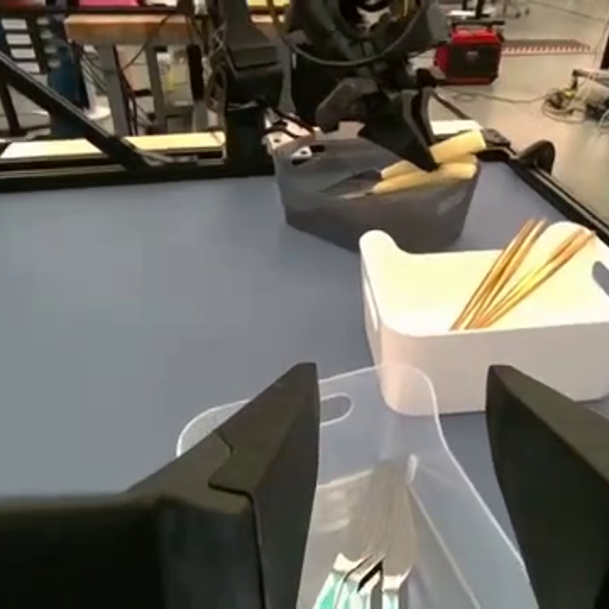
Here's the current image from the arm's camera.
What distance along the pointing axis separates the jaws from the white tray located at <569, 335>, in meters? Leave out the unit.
0.232
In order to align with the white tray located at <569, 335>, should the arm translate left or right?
right
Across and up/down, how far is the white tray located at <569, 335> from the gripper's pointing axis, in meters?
right 0.127 / down 0.090
